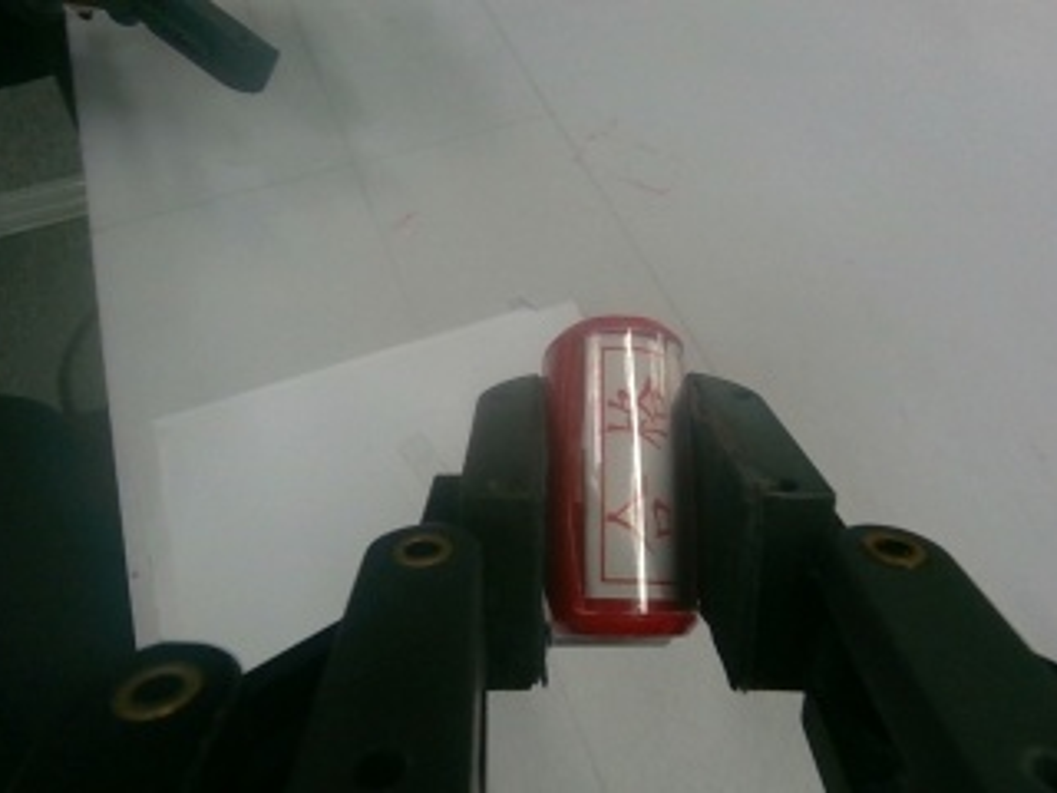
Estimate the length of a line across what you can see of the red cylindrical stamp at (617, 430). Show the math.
Physical span: about 4.0 cm
Endpoints: (616, 318), (621, 635)
Apparent span = sqrt((621 - 616)^2 + (635 - 318)^2) = 317 px
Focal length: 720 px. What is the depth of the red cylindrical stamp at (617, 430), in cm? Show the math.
Distance = focal length * physical span / apparent span = 720 * 4.0 / 317 = 9.1 cm
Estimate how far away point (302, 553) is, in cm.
21.4
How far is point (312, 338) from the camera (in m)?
0.26
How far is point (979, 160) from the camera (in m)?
0.32
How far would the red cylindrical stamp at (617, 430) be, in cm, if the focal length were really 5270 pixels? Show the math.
Distance = focal length * physical span / apparent span = 5270 * 4.0 / 317 = 66.5 cm
